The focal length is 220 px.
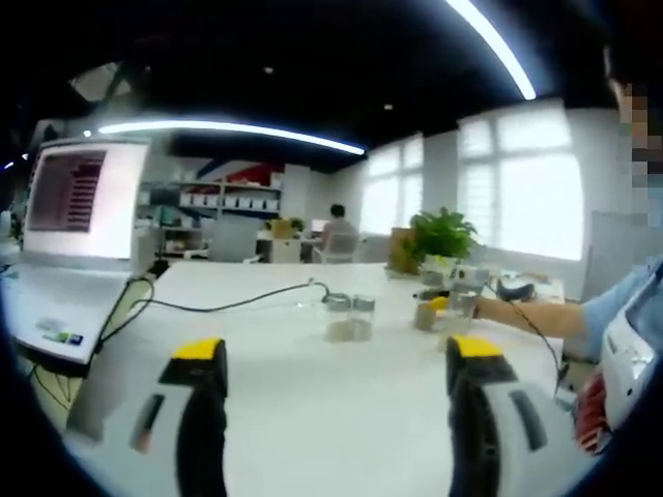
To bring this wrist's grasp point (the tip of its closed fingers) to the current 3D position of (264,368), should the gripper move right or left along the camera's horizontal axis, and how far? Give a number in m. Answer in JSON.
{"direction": "left", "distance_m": 0.109}

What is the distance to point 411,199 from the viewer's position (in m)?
3.337

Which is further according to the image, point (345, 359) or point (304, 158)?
point (304, 158)

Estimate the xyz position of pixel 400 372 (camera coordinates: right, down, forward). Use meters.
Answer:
(0.103, 0.205, 0.298)

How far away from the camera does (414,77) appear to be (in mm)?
1821

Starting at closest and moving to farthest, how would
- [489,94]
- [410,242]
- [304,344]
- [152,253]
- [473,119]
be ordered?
1. [304,344]
2. [410,242]
3. [489,94]
4. [473,119]
5. [152,253]

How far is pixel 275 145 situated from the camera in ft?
15.467

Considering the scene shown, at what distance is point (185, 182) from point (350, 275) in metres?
4.957

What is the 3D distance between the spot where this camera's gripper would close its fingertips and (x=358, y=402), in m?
0.187

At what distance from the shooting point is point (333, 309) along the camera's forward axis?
390 millimetres

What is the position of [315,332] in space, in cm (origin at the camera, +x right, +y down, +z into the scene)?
(-4.5, 18.1, 42.3)

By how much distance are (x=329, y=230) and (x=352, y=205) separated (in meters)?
2.308

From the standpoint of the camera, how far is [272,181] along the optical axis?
4.975 meters

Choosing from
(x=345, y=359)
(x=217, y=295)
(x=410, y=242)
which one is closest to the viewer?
(x=345, y=359)

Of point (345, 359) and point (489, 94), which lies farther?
point (489, 94)

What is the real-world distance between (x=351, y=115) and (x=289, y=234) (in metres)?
2.128

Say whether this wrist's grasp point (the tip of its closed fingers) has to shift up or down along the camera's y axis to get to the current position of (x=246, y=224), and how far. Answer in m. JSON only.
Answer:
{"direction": "up", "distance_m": 0.244}

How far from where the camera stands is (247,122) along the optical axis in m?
3.038

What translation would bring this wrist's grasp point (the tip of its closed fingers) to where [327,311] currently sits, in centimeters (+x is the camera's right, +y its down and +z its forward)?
(-1.5, 7.2, 27.1)

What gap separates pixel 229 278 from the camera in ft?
2.453

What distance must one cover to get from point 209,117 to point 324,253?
3.102 meters

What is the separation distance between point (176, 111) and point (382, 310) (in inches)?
160.29

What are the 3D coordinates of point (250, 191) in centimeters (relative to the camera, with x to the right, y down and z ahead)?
(-209.8, -132.9, 479.4)

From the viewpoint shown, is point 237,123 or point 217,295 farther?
point 237,123

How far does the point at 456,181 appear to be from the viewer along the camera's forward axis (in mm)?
2510

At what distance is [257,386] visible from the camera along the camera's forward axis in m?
0.233

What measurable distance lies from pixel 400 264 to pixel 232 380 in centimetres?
107.9
